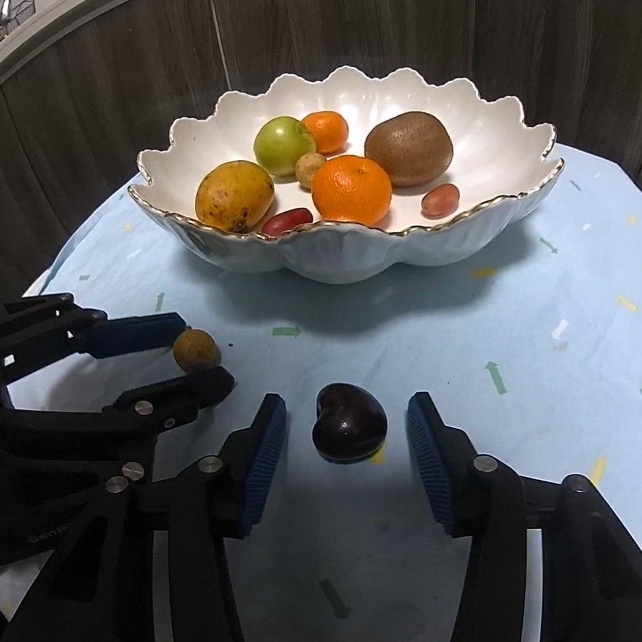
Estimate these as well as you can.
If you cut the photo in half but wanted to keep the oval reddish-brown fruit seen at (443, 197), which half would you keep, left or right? Right.
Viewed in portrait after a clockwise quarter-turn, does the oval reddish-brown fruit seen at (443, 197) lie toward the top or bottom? Bottom.
